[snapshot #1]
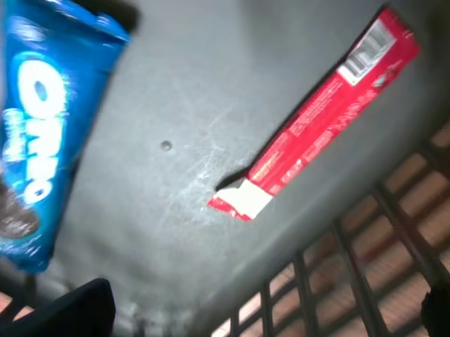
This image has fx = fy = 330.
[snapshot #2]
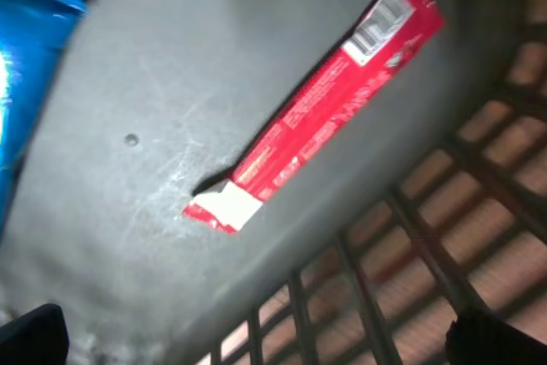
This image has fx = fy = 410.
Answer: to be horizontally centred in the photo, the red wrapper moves left.
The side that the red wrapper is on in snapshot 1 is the right.
